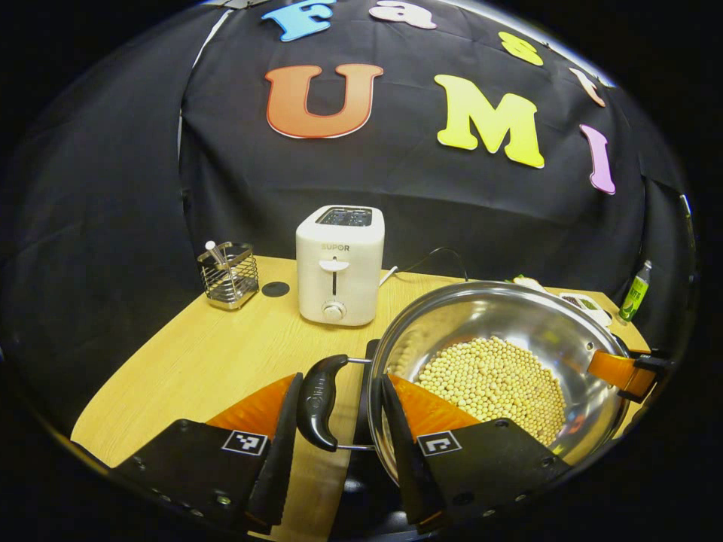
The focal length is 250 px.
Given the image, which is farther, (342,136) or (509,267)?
(509,267)

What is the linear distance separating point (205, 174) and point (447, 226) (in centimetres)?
64.2

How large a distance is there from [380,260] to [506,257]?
48.0 cm

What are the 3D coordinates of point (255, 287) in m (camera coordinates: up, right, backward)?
(-0.032, -0.184, -0.389)

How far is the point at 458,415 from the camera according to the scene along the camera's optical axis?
0.081 meters

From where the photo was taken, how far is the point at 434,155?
495 mm

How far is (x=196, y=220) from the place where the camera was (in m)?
0.523

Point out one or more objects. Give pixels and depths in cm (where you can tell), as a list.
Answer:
- white toaster [340,263]: 28.9 cm
- wire utensil holder [229,275]
- wooden table [208,361]: 23.4 cm
- steel pot [471,312]: 22.2 cm

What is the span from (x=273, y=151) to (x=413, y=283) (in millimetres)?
472

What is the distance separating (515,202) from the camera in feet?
1.742

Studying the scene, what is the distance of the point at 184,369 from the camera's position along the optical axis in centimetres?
21.1

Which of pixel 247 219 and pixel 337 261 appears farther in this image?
pixel 247 219

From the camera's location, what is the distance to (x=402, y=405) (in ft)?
0.317

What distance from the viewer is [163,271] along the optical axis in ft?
1.529

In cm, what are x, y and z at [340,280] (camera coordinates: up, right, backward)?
(-1.4, -2.6, -30.3)

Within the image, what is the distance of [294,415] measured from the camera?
3.62 inches

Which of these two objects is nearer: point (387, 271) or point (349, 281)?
point (349, 281)

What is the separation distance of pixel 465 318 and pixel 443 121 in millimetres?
534
